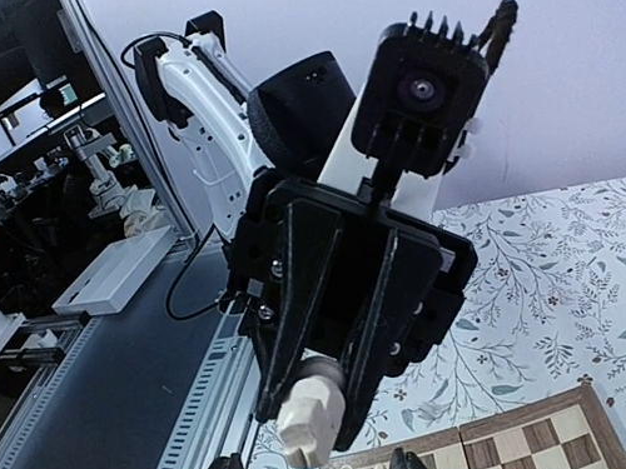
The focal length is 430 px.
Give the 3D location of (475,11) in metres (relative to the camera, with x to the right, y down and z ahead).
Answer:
(0.257, -0.356, 0.585)

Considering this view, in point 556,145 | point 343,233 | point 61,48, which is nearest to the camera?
point 343,233

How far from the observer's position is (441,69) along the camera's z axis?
121 mm

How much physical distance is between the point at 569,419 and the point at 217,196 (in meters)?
0.473

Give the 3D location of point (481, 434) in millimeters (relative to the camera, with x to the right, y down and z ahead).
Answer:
(160, 187, 351)

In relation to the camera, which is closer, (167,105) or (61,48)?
(167,105)

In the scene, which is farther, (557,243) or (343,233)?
(557,243)

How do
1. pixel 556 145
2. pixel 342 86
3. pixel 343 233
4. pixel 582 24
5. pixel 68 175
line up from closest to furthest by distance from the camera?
1. pixel 343 233
2. pixel 342 86
3. pixel 582 24
4. pixel 556 145
5. pixel 68 175

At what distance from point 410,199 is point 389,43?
7.0 centimetres

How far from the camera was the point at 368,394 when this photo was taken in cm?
11.4

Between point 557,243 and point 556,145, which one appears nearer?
point 557,243

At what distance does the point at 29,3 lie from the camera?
689 mm

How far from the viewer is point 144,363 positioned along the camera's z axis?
0.651 m

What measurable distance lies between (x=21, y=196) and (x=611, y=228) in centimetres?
376.4

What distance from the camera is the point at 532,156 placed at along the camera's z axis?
0.701 metres

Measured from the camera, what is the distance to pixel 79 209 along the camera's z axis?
3101mm

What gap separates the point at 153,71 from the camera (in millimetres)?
375

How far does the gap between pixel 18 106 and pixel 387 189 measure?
4.132 metres

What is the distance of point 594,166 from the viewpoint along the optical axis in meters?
0.682

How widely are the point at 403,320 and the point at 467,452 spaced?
0.961ft

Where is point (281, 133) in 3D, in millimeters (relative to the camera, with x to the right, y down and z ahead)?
(-18, -56, 232)

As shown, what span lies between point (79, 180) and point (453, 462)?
3.321m

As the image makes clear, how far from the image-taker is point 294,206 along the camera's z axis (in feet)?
0.506
